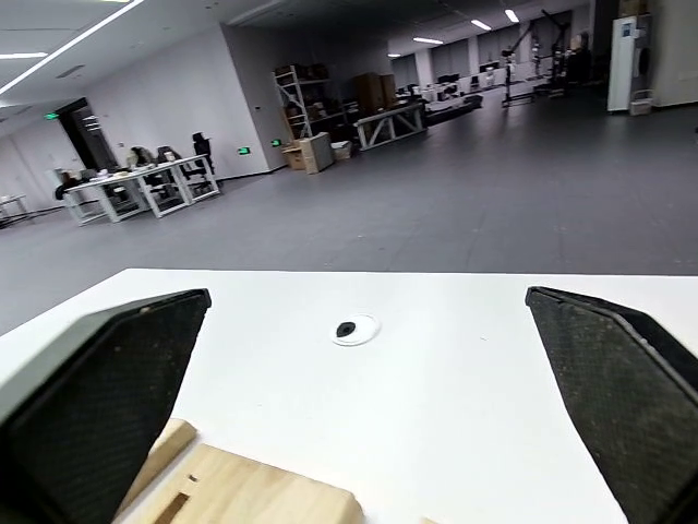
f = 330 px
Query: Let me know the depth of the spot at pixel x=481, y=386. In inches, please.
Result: about 10.8in
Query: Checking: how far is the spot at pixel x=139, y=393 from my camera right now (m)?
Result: about 0.067m
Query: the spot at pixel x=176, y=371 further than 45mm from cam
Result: yes
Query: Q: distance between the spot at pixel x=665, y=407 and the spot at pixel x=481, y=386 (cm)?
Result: about 23.8cm
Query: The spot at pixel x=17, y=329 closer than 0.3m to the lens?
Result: no
